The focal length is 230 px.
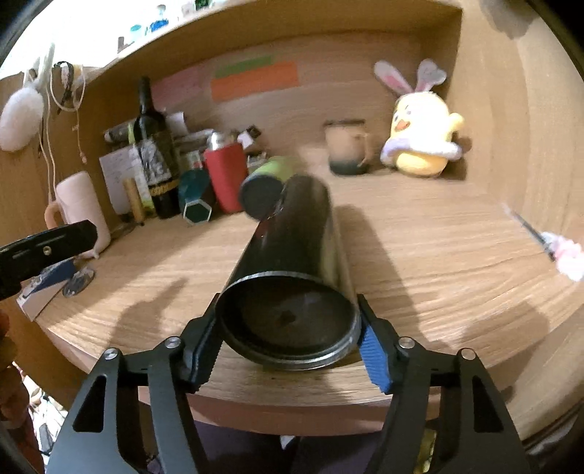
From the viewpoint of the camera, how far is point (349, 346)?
0.311 ft

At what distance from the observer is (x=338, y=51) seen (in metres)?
0.36

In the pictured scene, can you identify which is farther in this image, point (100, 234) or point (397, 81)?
point (397, 81)

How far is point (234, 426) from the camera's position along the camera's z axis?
10.1cm

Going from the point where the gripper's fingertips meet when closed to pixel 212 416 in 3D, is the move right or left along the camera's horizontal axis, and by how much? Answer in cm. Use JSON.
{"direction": "left", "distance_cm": 4.7}

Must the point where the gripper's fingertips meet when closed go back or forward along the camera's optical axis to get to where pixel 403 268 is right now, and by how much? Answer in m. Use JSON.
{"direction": "forward", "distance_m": 0.041}

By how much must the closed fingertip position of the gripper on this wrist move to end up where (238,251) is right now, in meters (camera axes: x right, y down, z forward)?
(-0.055, -0.027, 0.113)

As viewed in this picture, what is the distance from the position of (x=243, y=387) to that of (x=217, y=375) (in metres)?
0.02

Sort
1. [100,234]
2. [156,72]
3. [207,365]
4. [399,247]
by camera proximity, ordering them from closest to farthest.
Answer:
1. [207,365]
2. [399,247]
3. [100,234]
4. [156,72]

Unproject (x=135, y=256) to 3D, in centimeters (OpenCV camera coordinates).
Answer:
(-22.3, 2.0, 27.5)

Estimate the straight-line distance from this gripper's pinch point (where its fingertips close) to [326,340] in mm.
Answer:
33

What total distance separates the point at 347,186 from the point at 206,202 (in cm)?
23.9

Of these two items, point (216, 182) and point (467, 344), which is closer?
point (467, 344)

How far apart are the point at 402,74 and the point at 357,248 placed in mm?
477

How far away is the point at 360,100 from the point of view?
1.392 feet

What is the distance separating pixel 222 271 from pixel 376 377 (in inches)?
6.81

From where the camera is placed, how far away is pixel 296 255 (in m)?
0.10

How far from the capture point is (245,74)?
1.358 feet

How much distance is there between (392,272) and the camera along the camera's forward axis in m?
0.17

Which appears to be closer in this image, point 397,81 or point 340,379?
point 340,379

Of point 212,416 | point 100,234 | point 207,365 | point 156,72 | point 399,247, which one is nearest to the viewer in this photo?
point 207,365

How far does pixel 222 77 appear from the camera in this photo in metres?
0.42

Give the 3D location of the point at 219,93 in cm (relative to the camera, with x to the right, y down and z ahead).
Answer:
(-16.3, -36.0, 44.0)

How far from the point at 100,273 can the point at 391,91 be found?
67.5cm

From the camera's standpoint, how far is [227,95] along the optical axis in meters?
0.44

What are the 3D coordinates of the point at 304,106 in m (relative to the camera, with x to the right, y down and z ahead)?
(0.038, -0.310, 0.448)
